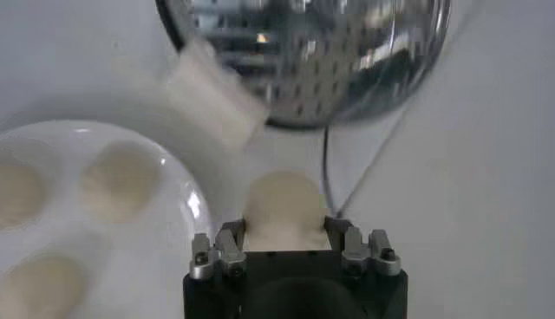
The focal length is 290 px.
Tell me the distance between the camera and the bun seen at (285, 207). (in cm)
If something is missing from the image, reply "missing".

Looks like 23.5cm.

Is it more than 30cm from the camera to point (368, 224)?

Yes.

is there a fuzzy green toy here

No.

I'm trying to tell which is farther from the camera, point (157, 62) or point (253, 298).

Point (157, 62), I'd say.

